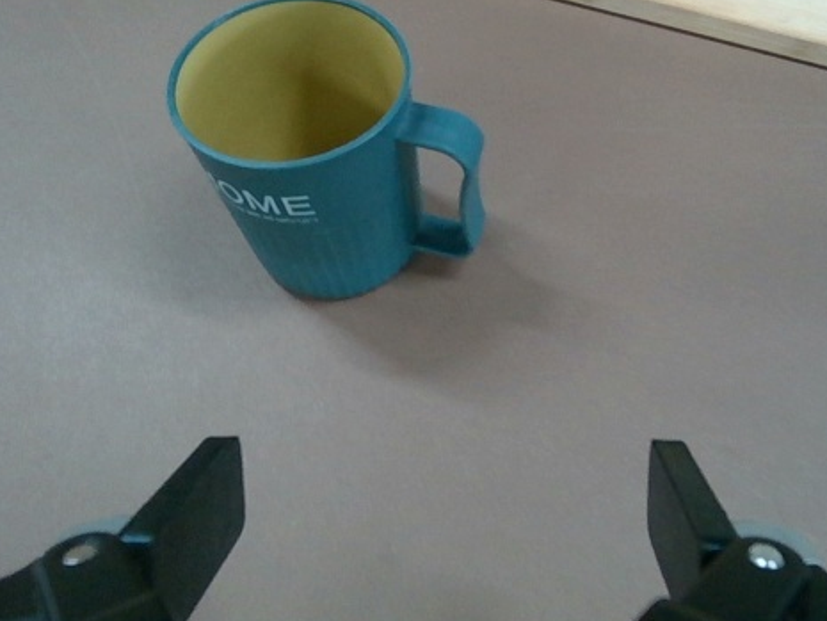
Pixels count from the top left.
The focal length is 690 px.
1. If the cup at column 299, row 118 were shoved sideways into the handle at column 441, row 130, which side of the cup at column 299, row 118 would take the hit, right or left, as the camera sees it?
right
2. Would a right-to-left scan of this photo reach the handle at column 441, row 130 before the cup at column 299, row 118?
yes
